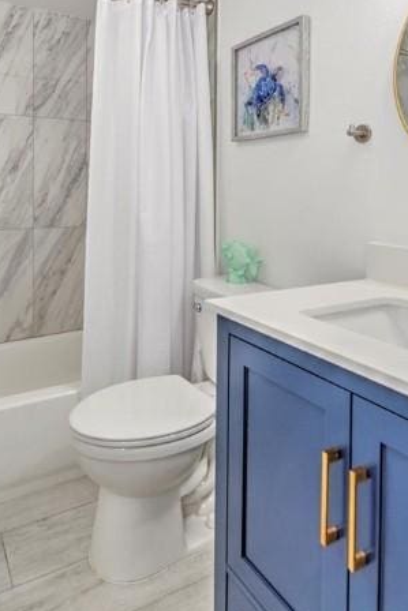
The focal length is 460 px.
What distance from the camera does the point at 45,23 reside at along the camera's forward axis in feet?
7.59

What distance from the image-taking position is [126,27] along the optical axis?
176 centimetres

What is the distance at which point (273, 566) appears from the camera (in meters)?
1.03

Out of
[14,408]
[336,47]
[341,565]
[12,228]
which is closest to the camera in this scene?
[341,565]

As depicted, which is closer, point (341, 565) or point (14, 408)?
point (341, 565)

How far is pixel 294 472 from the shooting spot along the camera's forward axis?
0.94 m

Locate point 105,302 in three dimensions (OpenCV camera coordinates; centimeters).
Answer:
(-42, -2, 193)

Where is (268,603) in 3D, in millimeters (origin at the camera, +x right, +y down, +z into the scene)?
(121, 587, 1059)

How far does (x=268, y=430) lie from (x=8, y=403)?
1.20 meters

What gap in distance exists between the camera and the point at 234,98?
1.93 m

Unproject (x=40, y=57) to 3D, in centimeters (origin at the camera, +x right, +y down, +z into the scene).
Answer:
(-91, -138, 234)

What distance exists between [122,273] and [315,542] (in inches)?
51.4

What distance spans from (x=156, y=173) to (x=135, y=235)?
0.27 m

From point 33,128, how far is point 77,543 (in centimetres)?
199

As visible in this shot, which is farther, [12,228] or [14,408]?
[12,228]

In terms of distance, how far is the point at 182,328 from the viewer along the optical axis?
2106 millimetres

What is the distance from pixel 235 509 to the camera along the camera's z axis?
1123 mm

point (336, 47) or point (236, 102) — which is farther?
point (236, 102)

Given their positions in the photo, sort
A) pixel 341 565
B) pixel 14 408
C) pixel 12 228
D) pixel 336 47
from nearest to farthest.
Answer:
pixel 341 565
pixel 336 47
pixel 14 408
pixel 12 228

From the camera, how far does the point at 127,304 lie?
6.49ft

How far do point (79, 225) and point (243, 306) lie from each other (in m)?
1.90

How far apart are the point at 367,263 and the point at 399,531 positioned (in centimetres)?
86

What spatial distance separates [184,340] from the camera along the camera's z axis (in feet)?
7.01
